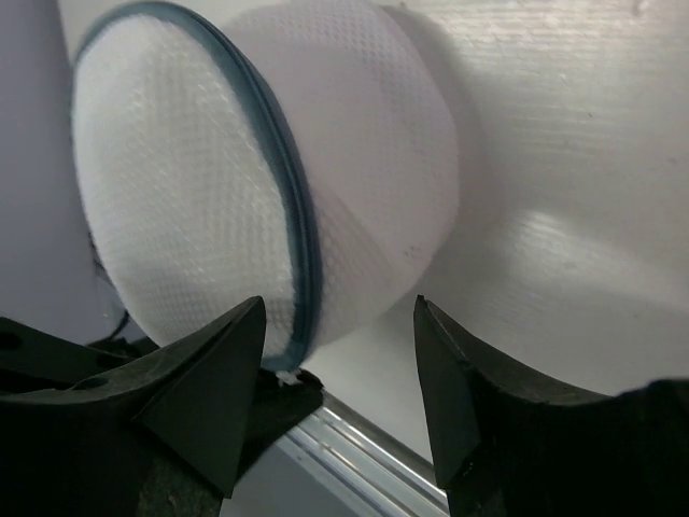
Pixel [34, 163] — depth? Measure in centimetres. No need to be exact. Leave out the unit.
56
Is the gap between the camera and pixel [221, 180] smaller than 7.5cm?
Nope
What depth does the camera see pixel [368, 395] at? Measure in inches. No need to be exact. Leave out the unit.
13
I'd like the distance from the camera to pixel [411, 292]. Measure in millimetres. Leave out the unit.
265
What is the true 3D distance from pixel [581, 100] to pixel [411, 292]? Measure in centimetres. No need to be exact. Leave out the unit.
14
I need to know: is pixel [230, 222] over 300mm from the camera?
Nope
